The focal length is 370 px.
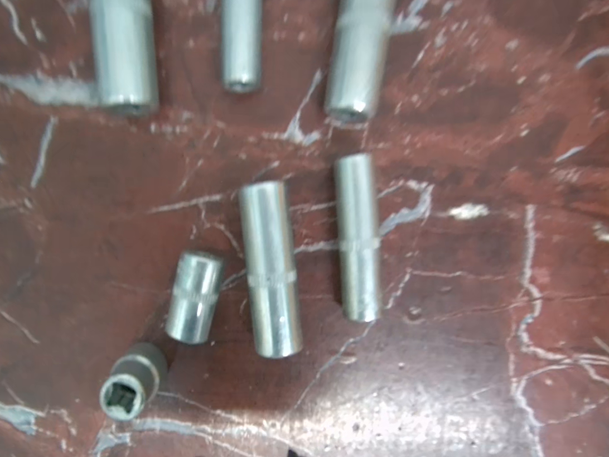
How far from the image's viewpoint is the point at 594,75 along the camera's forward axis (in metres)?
0.129

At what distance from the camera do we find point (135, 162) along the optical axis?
0.113 metres

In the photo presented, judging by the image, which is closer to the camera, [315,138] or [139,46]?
[139,46]

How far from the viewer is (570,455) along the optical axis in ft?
0.444

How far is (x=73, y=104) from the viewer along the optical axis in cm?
11.0

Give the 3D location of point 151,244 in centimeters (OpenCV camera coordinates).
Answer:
(-5.0, 0.5, 11.5)

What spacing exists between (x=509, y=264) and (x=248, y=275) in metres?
0.083

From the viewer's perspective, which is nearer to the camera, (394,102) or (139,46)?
(139,46)

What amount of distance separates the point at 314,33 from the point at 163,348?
10.4cm

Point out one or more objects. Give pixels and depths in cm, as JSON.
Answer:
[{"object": "marble", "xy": [525, 390], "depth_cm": 13.2}]

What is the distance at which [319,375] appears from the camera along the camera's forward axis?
12.4 centimetres

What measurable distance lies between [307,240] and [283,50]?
5.4 cm

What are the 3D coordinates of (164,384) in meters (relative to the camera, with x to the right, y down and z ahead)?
(-0.047, 0.049, 0.117)

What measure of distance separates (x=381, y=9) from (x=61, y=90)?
0.095m

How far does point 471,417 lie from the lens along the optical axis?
0.429 ft

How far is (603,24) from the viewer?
0.423ft

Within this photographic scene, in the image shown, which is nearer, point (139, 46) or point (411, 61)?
point (139, 46)

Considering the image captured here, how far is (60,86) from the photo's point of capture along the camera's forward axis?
0.109 metres
